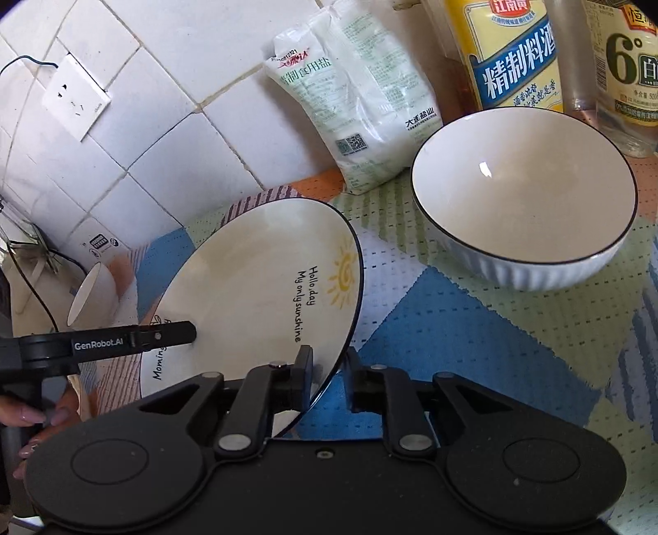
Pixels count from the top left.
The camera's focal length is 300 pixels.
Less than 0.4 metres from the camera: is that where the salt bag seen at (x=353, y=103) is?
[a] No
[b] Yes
[b] Yes
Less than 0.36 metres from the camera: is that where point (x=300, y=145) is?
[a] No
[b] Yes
[b] Yes
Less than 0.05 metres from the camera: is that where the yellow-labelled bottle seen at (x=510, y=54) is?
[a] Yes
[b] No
[b] No
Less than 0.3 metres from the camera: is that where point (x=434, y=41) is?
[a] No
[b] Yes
[b] Yes
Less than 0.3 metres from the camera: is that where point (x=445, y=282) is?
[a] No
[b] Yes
[b] Yes
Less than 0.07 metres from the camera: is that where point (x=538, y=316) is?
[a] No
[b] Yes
[a] No
